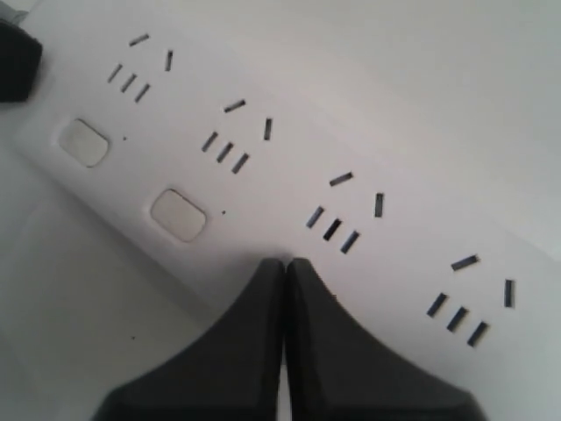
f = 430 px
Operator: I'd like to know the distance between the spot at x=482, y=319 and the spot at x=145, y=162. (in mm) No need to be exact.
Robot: roughly 116 mm
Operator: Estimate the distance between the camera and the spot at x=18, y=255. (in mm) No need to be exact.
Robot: roughly 156 mm
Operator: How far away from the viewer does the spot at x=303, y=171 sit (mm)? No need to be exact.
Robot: roughly 138 mm
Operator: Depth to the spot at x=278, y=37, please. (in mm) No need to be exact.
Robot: roughly 156 mm
